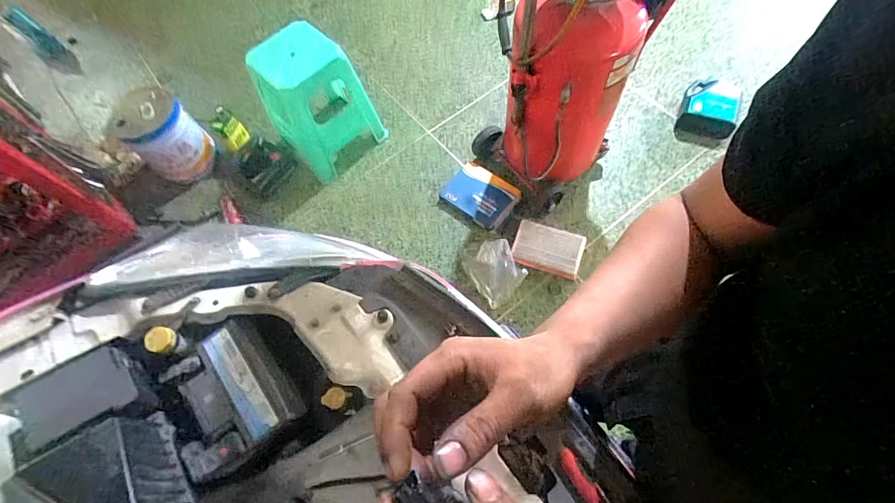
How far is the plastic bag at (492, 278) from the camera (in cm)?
153.5
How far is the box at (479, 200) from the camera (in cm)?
165.5
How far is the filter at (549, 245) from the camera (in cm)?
157.8
